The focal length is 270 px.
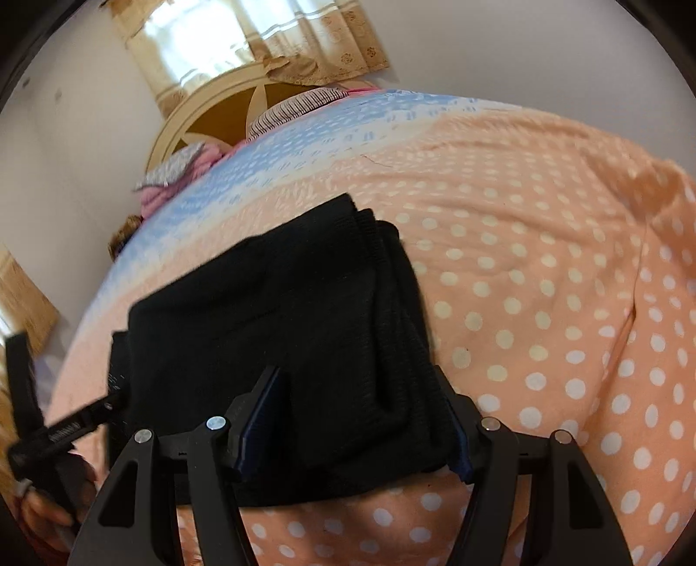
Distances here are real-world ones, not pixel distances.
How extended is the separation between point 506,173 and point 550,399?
0.17m

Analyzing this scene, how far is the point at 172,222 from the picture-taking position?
23.92 inches

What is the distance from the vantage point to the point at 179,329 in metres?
0.15

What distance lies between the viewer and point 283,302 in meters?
0.14

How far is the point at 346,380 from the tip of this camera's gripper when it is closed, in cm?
3.6

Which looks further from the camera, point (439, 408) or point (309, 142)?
point (309, 142)

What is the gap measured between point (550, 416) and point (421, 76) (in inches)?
78.92

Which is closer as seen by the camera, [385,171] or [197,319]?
[197,319]

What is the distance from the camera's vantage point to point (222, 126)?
4.299ft

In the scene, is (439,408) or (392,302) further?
(392,302)

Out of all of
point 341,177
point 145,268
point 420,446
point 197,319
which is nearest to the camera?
point 420,446

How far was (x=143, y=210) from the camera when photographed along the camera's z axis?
3.714 ft

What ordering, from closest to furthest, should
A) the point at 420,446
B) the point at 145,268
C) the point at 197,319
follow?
1. the point at 420,446
2. the point at 197,319
3. the point at 145,268

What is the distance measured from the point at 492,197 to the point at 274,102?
5.619 feet

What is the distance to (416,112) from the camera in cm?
40.8

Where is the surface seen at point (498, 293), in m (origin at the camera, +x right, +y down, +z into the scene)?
(0.070, -0.003, 0.115)

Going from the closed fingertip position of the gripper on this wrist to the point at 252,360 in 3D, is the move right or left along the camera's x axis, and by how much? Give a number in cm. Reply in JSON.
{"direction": "left", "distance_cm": 5.1}

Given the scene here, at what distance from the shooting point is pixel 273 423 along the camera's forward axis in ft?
0.30

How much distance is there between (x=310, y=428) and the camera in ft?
0.30

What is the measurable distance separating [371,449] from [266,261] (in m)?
0.11

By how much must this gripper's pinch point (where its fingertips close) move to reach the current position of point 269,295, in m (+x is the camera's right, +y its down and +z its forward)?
(-0.045, -0.038, 0.011)

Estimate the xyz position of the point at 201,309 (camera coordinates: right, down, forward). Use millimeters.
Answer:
(-94, 7, 150)

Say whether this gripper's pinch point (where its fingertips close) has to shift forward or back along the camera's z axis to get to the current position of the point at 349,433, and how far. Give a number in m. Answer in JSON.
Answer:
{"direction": "back", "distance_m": 0.047}

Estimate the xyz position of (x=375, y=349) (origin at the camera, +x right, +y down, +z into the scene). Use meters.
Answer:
(0.009, 0.019, 0.098)

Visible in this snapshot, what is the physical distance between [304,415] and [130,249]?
109.4 cm

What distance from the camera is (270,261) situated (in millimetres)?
145

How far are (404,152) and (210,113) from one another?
168.7 cm
